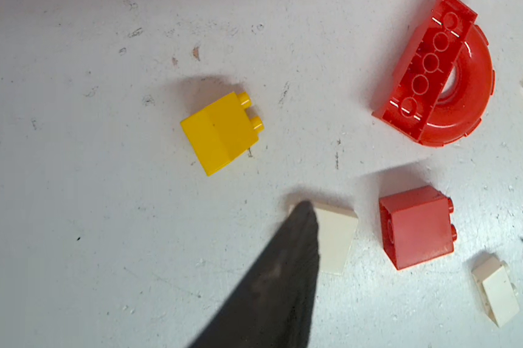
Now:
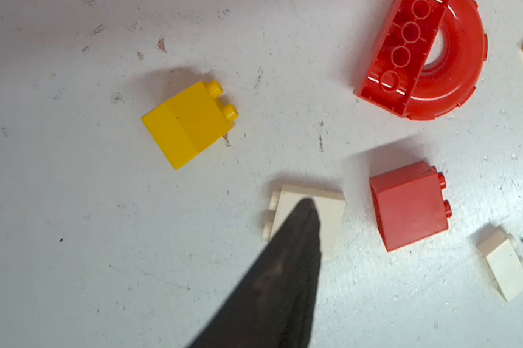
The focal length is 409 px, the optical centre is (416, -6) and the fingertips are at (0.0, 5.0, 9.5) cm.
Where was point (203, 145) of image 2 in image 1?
[235, 154]
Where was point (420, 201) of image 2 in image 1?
[430, 223]
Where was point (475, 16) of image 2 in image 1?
[485, 53]
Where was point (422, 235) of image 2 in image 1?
[428, 257]
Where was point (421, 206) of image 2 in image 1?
[431, 228]
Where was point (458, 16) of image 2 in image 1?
[471, 52]
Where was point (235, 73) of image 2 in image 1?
[262, 86]
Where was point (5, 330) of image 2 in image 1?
[12, 327]
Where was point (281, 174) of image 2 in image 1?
[298, 188]
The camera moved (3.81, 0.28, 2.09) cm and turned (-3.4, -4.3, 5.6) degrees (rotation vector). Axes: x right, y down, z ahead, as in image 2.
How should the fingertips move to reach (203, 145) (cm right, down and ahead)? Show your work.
Same point in image 1: (235, 154)
Lens distortion: small
With the camera's turn undone = (235, 154) rotated by (3.4, 4.3, -5.6) degrees = (288, 137)
Shift in x = 288 - 203 = 85 px
Pixels from centre = 288 - 416 = -128 px
Depth = (focal length * move right - pixels from centre * move ahead) / shift = (409 * 3.81 - (-128) * 2.09) / 85 = (1558.29 - (-267.52)) / 85 = 1825.81 / 85 = 21.5 cm
Right of the camera: about -11.2 cm
Down from the camera: about 7.5 cm
From the fingertips = (right, down, depth) - fingertips = (-11.2, 7.5, 21.5) - (0.0, 5.0, 9.5) = (-11.2, 2.5, 12.0) cm
Between the fingers? no
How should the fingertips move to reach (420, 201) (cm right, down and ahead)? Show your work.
Same point in image 1: (430, 223)
Lens distortion: small
With the camera's turn undone = (430, 223) rotated by (3.4, 4.3, -5.6) degrees = (481, 190)
Shift in x = 481 - 420 = 61 px
Pixels from centre = 481 - 416 = 65 px
Depth = (focal length * move right - pixels from centre * move ahead) / shift = (409 * 3.81 - 65 * 2.09) / 61 = (1558.29 - 135.85) / 61 = 1422.44 / 61 = 23.3 cm
Right of the camera: about 0.2 cm
Down from the camera: about 11.1 cm
From the fingertips = (right, down, depth) - fingertips = (0.2, 11.1, 23.3) - (0.0, 5.0, 9.5) = (0.2, 6.1, 13.8) cm
Between the fingers? no
